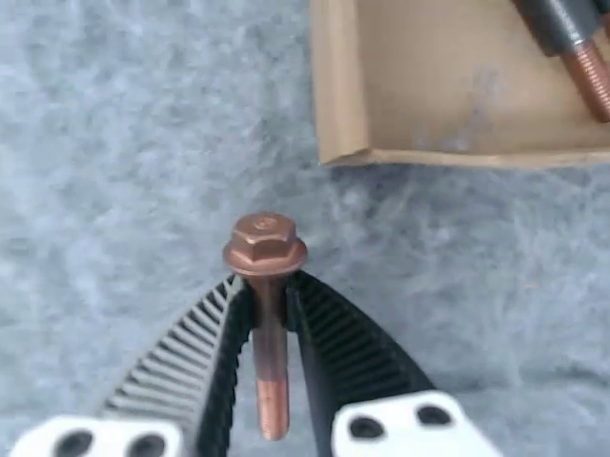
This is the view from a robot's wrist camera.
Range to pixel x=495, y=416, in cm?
About 15.6 cm from the camera.
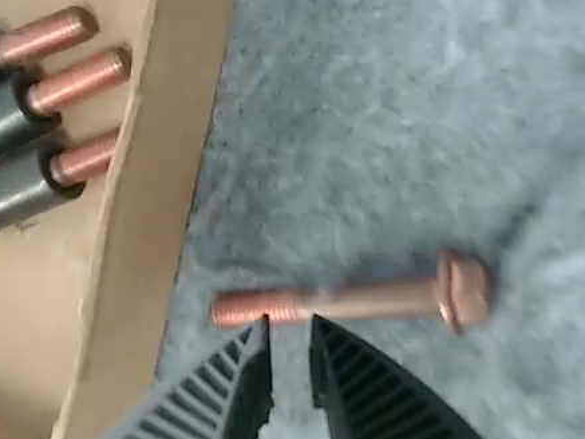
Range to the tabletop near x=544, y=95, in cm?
About 13.3 cm from the camera.
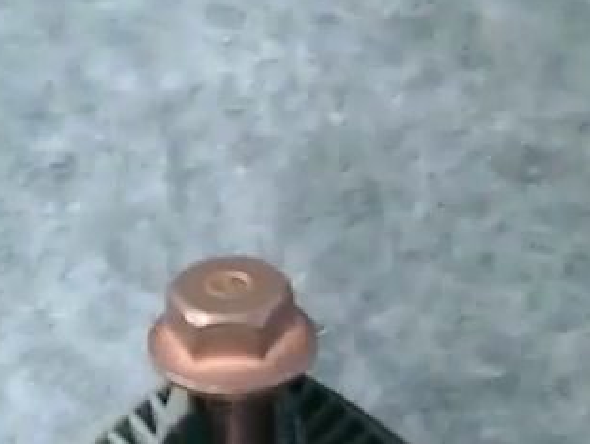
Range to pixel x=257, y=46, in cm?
About 16.3 cm from the camera.
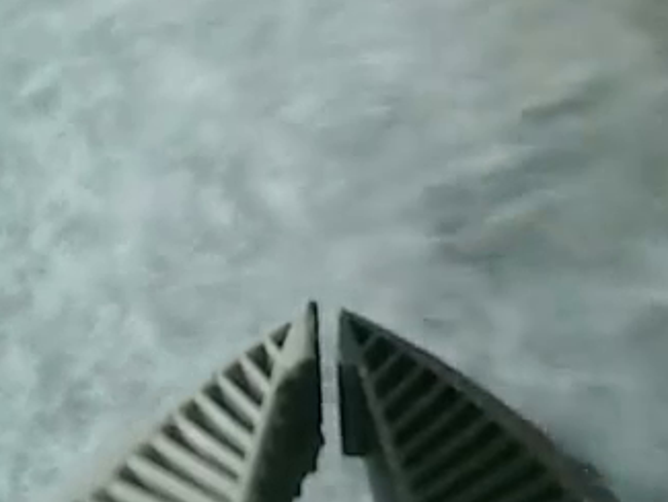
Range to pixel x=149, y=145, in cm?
About 23.2 cm from the camera.
